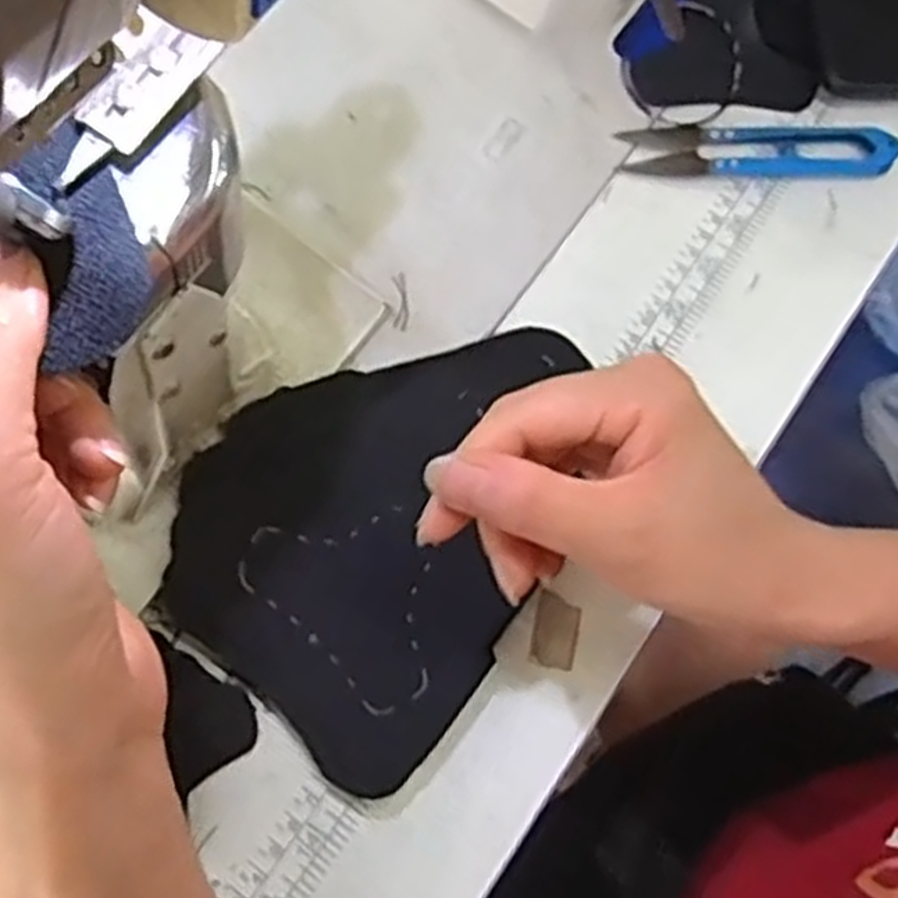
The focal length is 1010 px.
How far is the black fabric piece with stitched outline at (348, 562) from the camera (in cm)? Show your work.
Endpoints: (513, 329), (373, 800)
Real span ~ 18.7 cm
Span in pixels = sqrt((513 - 373)**2 + (800 - 329)**2) = 491 px
Depth = focal length * real span / span in pixels = 1010 * 18.7 / 491 = 38.5 cm
